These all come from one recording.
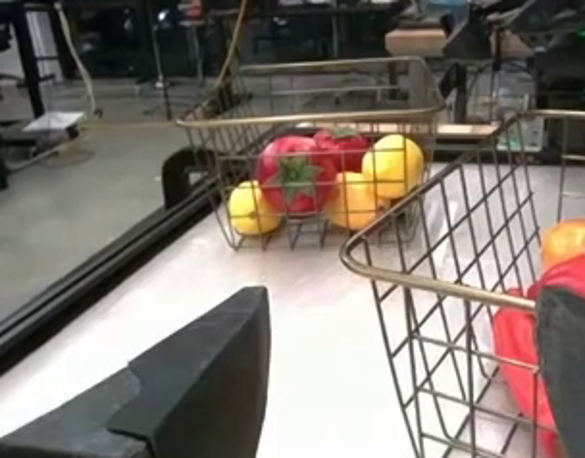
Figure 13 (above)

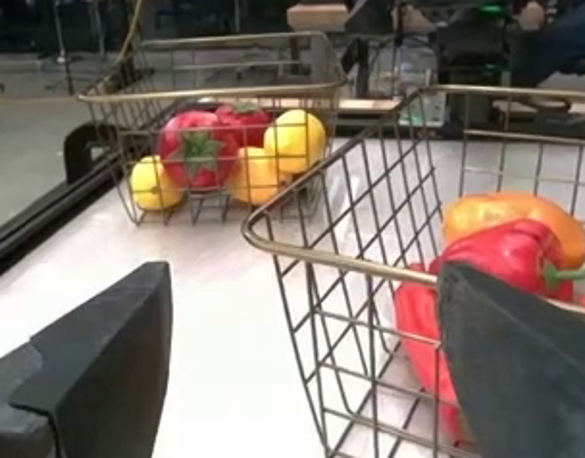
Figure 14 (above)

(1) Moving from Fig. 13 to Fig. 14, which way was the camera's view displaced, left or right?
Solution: Right.
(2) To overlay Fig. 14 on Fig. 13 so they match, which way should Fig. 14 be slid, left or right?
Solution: Right.
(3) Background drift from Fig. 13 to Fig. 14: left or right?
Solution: Left.
